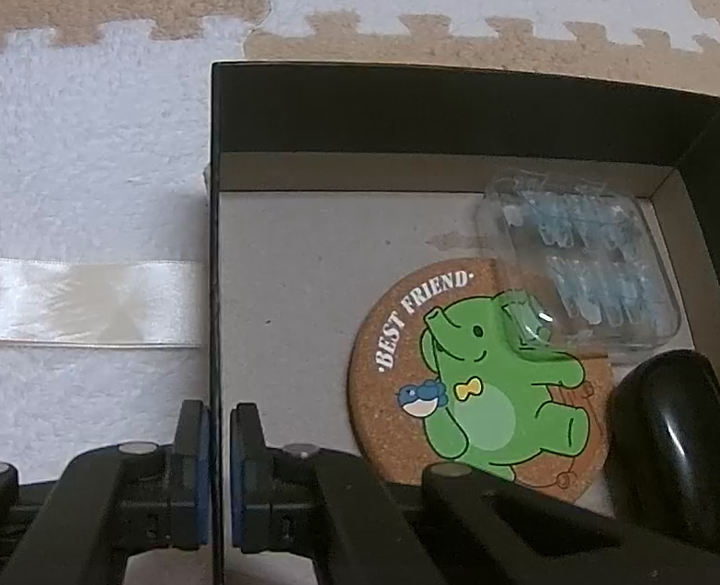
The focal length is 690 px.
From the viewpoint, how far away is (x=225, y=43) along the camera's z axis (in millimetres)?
290

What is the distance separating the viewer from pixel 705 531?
0.195 m

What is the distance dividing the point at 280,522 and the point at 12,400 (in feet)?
0.473

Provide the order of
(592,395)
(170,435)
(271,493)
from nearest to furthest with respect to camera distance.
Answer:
(271,493) < (170,435) < (592,395)

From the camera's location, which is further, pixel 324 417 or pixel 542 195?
pixel 542 195

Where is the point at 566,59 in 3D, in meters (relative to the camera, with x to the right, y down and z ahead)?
(0.109, -0.115, 0.325)

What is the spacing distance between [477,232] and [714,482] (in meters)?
0.128

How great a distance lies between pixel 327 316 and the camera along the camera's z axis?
0.778 ft

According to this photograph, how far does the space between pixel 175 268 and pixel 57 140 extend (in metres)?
0.078

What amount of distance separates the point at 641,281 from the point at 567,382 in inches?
1.92

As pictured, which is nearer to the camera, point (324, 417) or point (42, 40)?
point (324, 417)

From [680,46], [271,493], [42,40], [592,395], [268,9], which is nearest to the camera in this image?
[271,493]

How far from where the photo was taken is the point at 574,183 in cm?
26.1

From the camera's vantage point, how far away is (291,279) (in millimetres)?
241

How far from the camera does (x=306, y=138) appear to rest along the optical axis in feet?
0.754

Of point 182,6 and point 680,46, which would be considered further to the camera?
point 680,46

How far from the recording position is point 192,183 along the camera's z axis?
254mm

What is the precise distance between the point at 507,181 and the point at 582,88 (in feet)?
0.155

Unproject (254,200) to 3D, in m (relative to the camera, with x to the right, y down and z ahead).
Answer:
(-0.039, -0.034, 0.251)

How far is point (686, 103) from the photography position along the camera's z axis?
234mm

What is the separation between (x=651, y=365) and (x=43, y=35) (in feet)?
0.948

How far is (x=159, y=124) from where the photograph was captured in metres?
0.264

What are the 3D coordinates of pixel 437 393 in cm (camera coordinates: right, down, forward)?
(2.6, 3.3, 22.4)
